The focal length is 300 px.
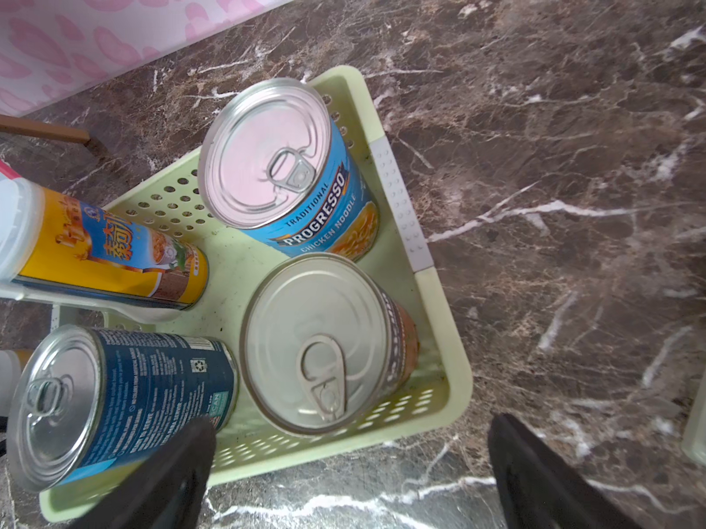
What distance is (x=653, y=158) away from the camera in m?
0.201

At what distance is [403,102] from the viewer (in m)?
0.275

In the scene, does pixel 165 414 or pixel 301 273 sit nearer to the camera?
pixel 301 273

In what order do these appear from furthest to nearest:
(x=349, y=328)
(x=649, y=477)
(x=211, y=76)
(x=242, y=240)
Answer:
(x=211, y=76), (x=242, y=240), (x=649, y=477), (x=349, y=328)

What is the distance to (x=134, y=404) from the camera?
0.583 ft

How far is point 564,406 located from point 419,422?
0.115m

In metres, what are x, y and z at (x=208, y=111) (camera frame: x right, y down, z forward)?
(-0.179, -0.176, 0.364)

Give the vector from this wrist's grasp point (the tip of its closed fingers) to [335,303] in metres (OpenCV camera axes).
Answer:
(-0.007, -0.034, 0.040)

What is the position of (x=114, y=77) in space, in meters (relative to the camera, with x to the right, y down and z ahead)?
(-0.379, -0.277, 0.462)

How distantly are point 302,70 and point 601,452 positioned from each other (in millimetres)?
395

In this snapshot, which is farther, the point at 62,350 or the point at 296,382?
the point at 62,350

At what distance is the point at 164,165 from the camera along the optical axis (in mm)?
369

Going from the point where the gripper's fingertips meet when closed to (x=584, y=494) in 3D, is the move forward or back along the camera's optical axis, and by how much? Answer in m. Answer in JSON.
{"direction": "back", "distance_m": 0.033}

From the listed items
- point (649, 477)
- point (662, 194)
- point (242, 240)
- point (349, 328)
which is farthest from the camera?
point (242, 240)

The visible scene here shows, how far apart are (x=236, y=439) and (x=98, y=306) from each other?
0.150m

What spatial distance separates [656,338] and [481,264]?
104mm

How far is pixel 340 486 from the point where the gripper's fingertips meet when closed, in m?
0.159

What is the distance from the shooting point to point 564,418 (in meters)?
0.185

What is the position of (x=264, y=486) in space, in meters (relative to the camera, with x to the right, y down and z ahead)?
(-0.071, 0.165, 0.236)

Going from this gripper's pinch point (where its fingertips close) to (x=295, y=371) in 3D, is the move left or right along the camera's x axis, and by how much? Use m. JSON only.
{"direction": "left", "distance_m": 0.025}

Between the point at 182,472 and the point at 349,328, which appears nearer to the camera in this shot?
the point at 182,472

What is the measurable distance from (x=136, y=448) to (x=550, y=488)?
225 millimetres

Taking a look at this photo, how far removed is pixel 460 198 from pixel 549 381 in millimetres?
133

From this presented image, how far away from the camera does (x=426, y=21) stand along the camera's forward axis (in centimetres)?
28.8

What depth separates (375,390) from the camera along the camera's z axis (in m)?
0.122

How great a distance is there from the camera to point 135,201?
0.818 feet

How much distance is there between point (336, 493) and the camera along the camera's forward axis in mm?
217
